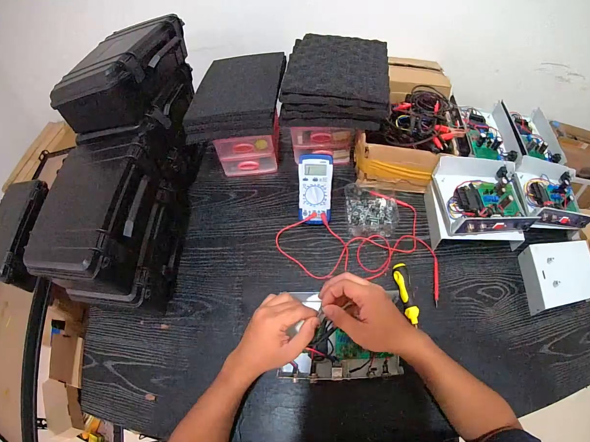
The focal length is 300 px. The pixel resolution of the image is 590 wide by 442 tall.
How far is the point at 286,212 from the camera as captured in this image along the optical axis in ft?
2.113

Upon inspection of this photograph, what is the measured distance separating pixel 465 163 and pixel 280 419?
62.1 centimetres

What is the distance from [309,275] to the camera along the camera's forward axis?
0.569 m

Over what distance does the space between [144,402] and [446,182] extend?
75.1 cm

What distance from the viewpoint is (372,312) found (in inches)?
14.32

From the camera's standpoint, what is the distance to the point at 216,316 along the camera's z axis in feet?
1.767

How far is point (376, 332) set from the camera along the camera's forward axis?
0.357m

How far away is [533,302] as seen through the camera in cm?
44.8

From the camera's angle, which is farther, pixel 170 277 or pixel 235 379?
pixel 170 277

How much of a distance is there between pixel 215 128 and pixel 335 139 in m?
0.258

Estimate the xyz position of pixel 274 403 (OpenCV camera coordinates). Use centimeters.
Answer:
(-4.3, 31.4, 44.6)

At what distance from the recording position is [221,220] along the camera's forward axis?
0.648 metres

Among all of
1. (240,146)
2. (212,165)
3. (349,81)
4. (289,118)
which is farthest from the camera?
(212,165)

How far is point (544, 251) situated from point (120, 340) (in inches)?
36.20

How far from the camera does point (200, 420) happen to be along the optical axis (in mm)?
351

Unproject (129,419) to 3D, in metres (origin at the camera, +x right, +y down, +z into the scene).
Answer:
(-0.352, 0.397, 0.440)

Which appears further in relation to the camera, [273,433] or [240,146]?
[240,146]

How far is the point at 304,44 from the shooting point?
1.961 feet

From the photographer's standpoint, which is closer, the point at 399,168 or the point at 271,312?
the point at 271,312

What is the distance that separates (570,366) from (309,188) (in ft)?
2.323

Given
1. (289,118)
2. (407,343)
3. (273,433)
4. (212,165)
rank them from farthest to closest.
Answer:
(212,165) → (289,118) → (273,433) → (407,343)

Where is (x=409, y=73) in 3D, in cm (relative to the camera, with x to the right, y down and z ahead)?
(39.4, -53.0, 90.9)

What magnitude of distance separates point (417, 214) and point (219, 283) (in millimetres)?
437
